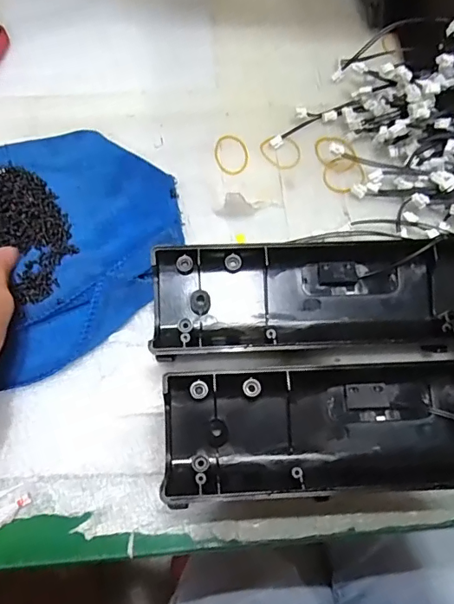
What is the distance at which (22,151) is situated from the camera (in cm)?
34.6

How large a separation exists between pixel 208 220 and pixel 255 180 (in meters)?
0.048

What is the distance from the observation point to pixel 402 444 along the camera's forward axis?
0.275m

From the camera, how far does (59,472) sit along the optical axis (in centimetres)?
26.4

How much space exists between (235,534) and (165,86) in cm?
32.3

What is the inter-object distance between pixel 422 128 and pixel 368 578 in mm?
360

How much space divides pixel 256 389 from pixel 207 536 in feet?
0.271

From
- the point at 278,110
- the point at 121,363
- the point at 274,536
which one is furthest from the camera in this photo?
the point at 278,110

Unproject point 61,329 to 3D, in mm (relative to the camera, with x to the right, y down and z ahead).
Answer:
(-102, 17, 299)

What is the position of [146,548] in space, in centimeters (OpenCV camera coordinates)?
(-4.3, 13.2, 25.8)

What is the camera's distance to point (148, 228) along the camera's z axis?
320 mm

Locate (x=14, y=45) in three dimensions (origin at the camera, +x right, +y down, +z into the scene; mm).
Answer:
(-170, -205, 387)

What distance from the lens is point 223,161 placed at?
1.161 feet

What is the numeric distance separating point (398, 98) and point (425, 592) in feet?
1.247

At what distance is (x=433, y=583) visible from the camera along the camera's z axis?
15.26 inches

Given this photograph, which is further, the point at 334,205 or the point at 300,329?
the point at 334,205

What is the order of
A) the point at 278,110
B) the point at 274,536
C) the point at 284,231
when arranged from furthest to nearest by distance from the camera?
the point at 278,110
the point at 284,231
the point at 274,536

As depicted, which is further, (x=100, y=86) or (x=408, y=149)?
(x=100, y=86)

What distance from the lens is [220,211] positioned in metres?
0.336

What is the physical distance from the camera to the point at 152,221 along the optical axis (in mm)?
323

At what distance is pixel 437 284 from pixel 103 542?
24.5 cm

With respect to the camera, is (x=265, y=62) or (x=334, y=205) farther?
(x=265, y=62)

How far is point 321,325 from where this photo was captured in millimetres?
305
